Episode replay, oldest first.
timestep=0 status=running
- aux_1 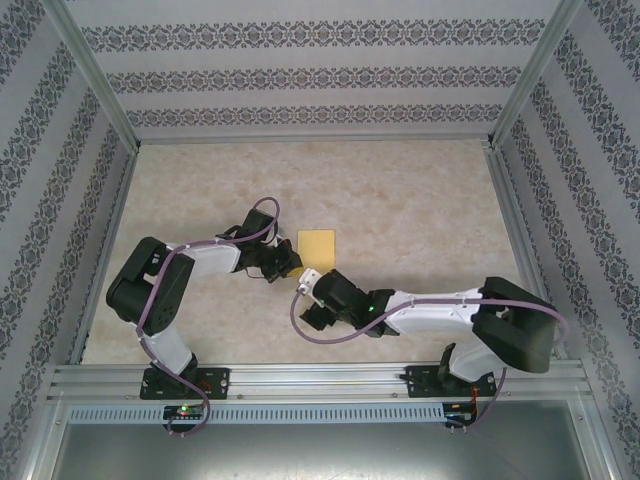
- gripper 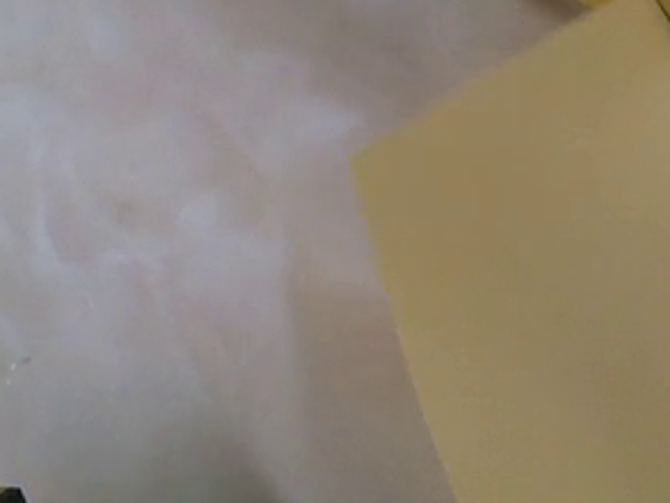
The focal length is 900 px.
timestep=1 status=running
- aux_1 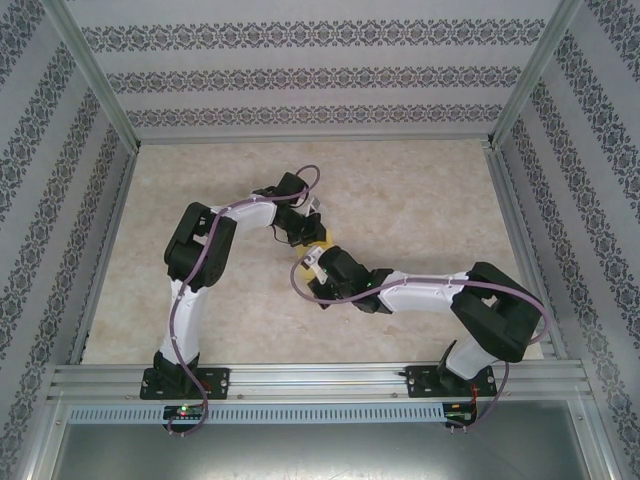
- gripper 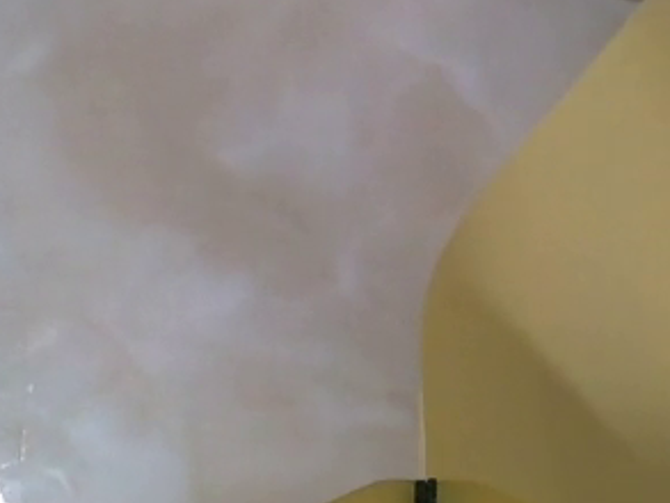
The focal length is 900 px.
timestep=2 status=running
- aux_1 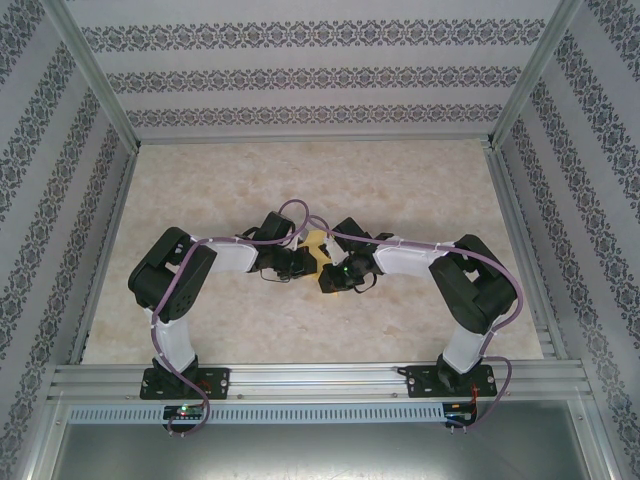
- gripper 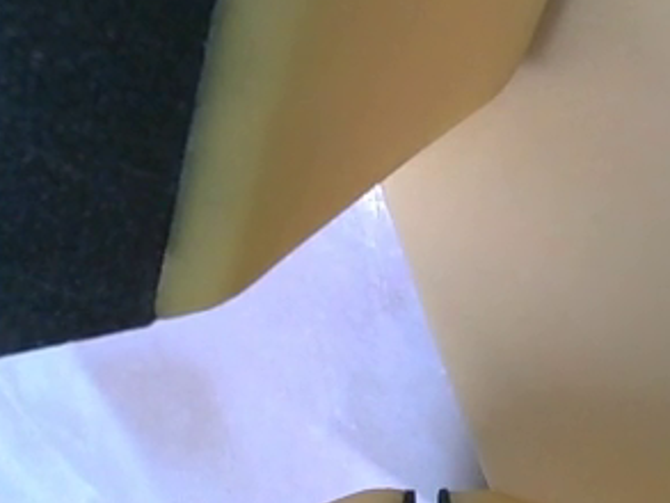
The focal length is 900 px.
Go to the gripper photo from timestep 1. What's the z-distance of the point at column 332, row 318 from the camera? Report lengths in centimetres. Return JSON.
{"answer_cm": 14.1}

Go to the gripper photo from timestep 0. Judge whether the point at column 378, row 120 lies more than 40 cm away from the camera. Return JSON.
{"answer": false}

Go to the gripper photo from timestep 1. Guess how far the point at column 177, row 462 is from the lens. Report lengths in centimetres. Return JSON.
{"answer_cm": 14.0}

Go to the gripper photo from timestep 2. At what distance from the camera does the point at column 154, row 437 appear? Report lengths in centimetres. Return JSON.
{"answer_cm": 12.8}

